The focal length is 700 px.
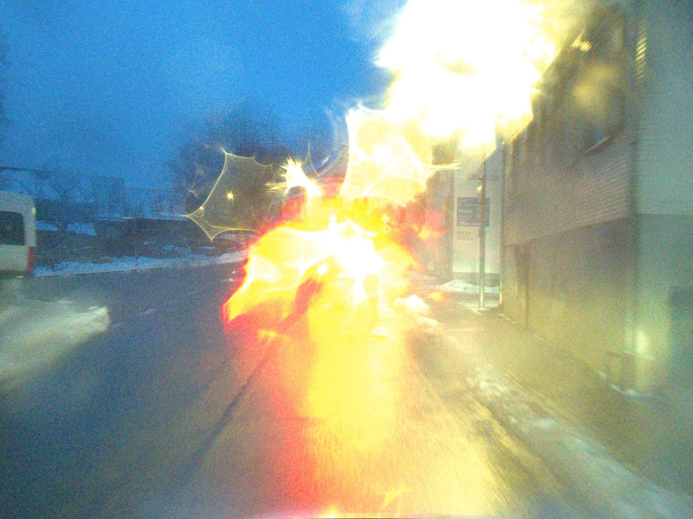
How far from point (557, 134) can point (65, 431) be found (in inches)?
327

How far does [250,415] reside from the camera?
7.00m

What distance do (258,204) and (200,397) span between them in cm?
4804

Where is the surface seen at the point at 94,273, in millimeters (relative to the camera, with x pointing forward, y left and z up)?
(36958, 13233, -718)

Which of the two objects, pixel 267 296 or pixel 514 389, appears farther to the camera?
pixel 267 296

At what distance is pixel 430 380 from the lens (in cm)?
853

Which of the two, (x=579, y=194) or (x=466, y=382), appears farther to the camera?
(x=579, y=194)

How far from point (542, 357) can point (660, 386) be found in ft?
8.16

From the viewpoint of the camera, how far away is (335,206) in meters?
54.7

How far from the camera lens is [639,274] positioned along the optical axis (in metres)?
7.52

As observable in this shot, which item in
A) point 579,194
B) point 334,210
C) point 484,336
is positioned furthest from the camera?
point 334,210

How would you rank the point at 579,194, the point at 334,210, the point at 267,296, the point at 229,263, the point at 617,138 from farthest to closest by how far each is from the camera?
1. the point at 334,210
2. the point at 229,263
3. the point at 267,296
4. the point at 579,194
5. the point at 617,138

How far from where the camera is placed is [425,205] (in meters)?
44.0

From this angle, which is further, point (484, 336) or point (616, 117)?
point (484, 336)

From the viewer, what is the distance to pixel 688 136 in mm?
7342

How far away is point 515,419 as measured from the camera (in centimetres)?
656

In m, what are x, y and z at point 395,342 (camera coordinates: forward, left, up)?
(11.91, -0.83, -1.35)

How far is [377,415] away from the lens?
7005 mm

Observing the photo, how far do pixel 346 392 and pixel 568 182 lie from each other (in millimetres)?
4968

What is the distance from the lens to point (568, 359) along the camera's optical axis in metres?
9.56

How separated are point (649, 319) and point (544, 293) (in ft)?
15.1

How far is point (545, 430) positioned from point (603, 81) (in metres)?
5.09

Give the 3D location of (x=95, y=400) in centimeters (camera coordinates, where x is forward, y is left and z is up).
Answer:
(747, 266, -143)
